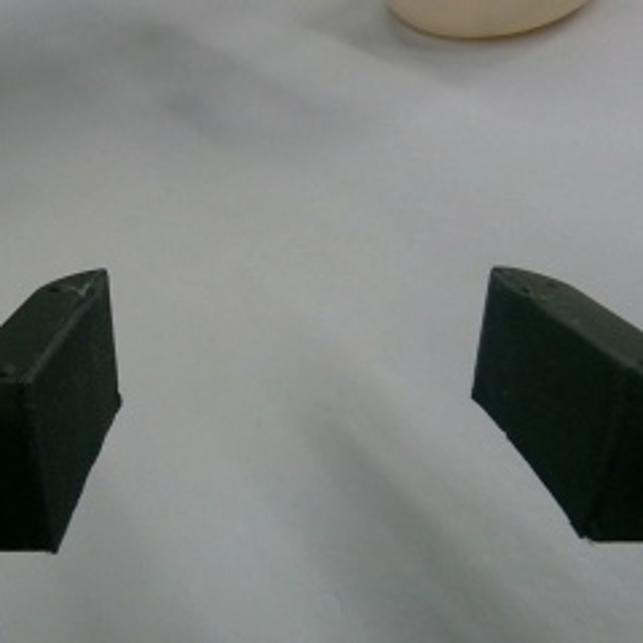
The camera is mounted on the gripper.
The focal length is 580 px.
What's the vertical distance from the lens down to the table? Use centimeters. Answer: It's 14.8 centimetres up.
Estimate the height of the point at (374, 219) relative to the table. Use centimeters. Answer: Its height is 0.0 centimetres.
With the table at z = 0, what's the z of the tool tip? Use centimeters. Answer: The tips are 5.5 centimetres up.
